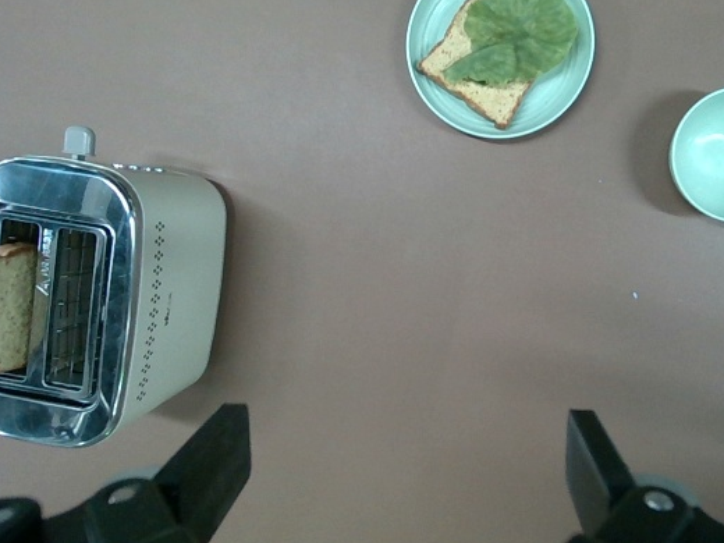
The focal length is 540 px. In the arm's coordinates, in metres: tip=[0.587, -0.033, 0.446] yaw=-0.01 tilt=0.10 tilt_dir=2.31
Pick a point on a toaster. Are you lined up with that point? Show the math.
Toaster: at (127, 235)
Going straight down, the gripper lands at: (461, 281)
Gap right in the image: about -0.277 m
Gap up in the image: about 0.062 m
Image right, in the arm's axes = (cos(yaw), sin(yaw)) = (cos(-0.01), sin(-0.01)) = (1.000, -0.010)
Image up, in the arm's axes = (-sin(yaw), cos(yaw)) = (0.010, 1.000)
Move = gap right * image right + gap up * image up = -0.277 * (1.000, -0.010) + 0.062 * (0.010, 1.000) = (-0.276, 0.065) m
Target = tip + move = (0.587, -0.033) + (-0.276, 0.065) = (0.311, 0.032) m
Distance to move = sqrt((-0.276)^2 + 0.065^2) = 0.284 m
Lined up (within 0.02 m)? 0.284 >= 0.02, so no
